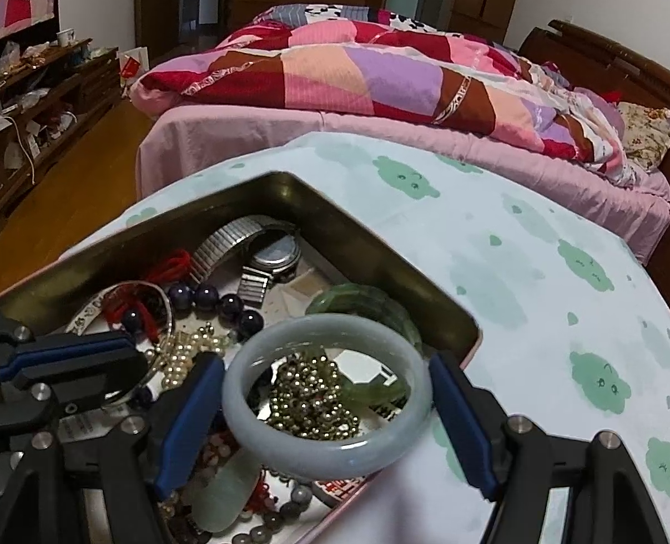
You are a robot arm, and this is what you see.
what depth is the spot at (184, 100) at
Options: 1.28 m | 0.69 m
0.69 m
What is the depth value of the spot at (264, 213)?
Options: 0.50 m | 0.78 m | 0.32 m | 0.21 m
0.21 m
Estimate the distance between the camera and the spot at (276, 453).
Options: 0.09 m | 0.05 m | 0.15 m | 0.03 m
0.09 m
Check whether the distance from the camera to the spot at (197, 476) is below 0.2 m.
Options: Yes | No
Yes
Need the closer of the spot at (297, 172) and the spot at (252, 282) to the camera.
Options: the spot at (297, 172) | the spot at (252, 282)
the spot at (252, 282)
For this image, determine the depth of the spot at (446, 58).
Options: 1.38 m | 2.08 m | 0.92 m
0.92 m
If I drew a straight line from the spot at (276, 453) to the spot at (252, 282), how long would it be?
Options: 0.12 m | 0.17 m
0.12 m
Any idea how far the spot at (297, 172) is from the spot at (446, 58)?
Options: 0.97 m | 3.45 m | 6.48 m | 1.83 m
0.97 m
